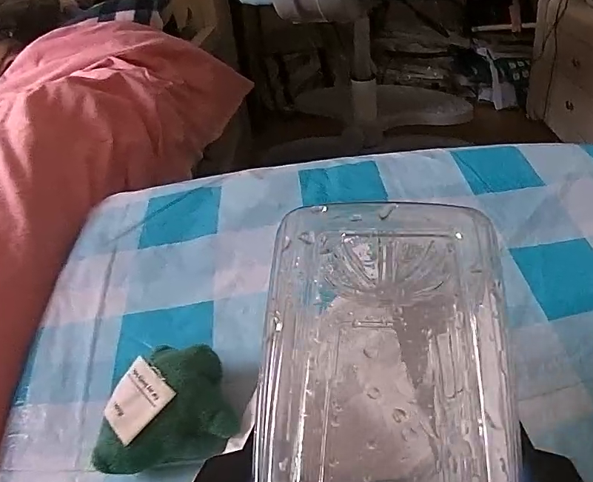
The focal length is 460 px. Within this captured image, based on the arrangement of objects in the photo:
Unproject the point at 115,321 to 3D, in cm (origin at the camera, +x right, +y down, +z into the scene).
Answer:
(-10.4, 4.2, 24.2)

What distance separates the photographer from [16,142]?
1.146 feet

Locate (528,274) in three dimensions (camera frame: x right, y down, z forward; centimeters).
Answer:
(12.4, 1.6, 22.3)

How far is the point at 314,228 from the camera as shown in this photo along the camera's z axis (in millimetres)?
104

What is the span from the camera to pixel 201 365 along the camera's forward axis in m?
0.19

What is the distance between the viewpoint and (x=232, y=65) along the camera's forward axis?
46.21 inches

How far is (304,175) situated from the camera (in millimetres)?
323

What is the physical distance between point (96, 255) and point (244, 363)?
14.5cm

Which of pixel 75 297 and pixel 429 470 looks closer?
pixel 429 470

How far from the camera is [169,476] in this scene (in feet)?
0.56

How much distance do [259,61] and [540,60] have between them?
2.658 ft

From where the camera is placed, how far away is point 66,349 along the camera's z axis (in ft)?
0.76

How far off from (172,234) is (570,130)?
1104 millimetres

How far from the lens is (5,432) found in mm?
193

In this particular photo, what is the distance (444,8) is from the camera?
4.499ft

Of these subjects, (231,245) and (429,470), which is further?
(231,245)

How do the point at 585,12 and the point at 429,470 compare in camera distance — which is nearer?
the point at 429,470

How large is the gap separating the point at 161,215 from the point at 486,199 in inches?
8.64

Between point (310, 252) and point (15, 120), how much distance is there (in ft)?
1.37

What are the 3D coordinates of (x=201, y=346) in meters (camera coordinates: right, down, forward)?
(-0.043, 0.045, 0.195)

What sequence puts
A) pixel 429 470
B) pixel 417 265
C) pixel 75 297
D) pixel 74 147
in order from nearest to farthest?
pixel 429 470
pixel 417 265
pixel 75 297
pixel 74 147

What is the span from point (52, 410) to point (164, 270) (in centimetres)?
10.6

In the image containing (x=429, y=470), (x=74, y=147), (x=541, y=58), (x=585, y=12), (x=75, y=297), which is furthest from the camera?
(x=541, y=58)
